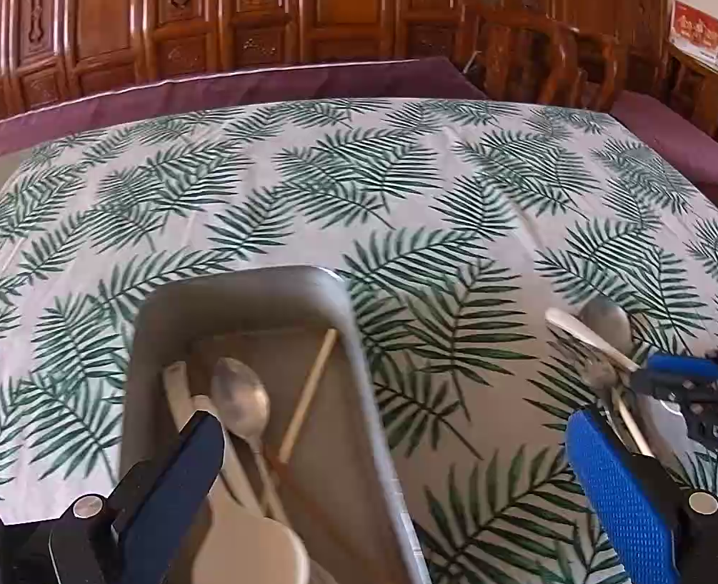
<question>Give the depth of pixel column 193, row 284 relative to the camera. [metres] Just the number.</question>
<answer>0.246</answer>
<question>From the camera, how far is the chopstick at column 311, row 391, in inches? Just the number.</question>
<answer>9.9</answer>
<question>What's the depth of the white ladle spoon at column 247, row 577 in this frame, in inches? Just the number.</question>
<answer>6.0</answer>
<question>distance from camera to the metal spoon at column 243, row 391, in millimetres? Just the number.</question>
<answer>226</answer>
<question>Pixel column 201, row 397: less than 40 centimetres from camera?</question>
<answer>yes</answer>
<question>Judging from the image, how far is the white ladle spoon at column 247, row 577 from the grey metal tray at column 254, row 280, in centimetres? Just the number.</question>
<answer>16.2</answer>
